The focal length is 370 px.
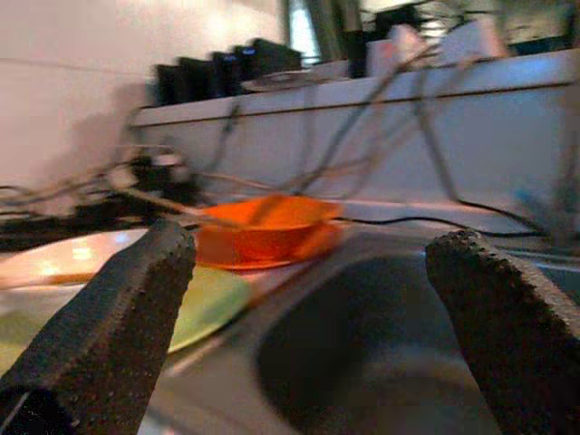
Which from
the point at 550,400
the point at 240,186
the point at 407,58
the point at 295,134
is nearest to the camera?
the point at 550,400

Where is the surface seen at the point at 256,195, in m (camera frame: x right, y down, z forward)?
(-0.065, -0.036, 0.722)

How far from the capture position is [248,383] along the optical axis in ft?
0.810

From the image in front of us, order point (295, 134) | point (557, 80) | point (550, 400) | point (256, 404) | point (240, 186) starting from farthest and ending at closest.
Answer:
point (240, 186) > point (295, 134) > point (557, 80) > point (256, 404) > point (550, 400)

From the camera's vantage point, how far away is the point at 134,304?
0.065 m

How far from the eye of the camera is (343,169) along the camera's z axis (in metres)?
0.603

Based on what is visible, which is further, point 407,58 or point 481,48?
point 407,58

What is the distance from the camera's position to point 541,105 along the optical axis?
0.440 m

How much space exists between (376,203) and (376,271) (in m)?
0.151

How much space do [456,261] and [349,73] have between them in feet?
1.958

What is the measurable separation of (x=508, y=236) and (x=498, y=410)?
1.569 ft

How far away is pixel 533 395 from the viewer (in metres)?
0.066

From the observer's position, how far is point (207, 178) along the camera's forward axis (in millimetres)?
804

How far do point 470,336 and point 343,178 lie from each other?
53.8 cm

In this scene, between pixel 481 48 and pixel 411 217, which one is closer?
pixel 481 48

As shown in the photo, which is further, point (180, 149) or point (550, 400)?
point (180, 149)

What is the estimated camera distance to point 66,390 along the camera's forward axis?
0.050m

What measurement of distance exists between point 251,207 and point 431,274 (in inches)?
18.63

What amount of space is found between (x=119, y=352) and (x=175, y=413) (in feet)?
0.637

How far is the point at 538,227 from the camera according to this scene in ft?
1.481

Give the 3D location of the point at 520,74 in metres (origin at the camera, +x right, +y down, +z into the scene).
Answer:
(0.280, -0.168, 0.437)

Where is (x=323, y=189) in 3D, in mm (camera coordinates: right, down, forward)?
(58, -41, 637)

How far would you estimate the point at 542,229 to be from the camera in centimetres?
43.9
